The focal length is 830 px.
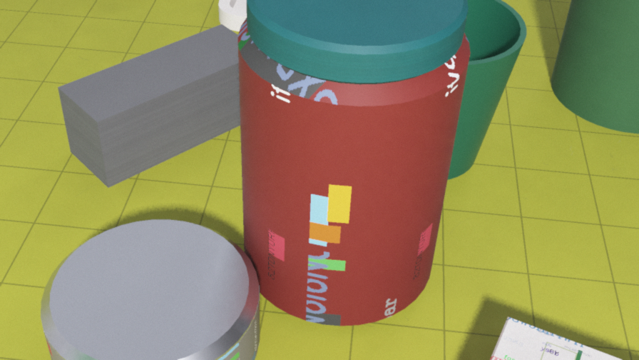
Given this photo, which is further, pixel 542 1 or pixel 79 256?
pixel 542 1

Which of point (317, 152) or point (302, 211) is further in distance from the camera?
point (302, 211)

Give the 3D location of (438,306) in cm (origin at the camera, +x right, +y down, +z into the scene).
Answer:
(5.3, 5.6, 36.9)

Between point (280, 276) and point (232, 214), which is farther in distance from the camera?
point (232, 214)

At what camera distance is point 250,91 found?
29.9 centimetres

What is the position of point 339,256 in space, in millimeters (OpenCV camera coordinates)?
(8, 30, 323)

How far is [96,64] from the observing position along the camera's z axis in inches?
20.02

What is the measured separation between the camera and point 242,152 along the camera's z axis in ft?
1.092

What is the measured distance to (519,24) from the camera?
0.405 metres

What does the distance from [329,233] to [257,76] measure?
0.220 ft

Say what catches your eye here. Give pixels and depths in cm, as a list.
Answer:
- block [154,105]: 41.4 cm
- jar [347,149]: 28.9 cm

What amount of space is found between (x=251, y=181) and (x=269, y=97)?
49mm

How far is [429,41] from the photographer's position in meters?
0.275

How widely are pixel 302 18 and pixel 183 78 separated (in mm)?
159

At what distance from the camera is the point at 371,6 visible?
11.37 inches

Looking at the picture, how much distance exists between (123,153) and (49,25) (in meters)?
0.173

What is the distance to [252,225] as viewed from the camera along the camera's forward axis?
34.3cm

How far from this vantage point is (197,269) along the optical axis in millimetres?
332
